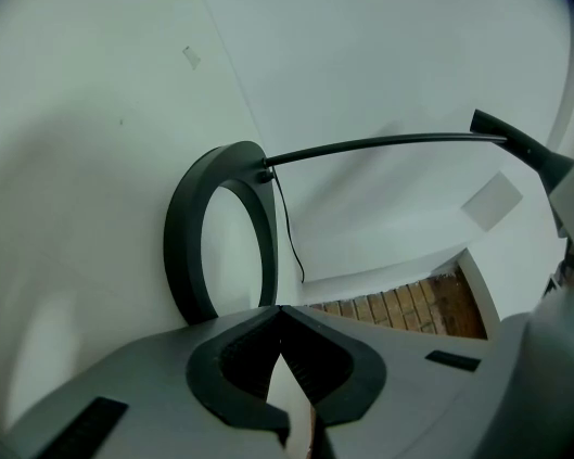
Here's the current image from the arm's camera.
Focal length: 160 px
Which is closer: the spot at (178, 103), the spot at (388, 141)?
The spot at (178, 103) is closer to the camera.
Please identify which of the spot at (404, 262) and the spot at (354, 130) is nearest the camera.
Should be the spot at (354, 130).
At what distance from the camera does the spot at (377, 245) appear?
Close to 481 millimetres.
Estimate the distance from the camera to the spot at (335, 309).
Approximately 565 millimetres.
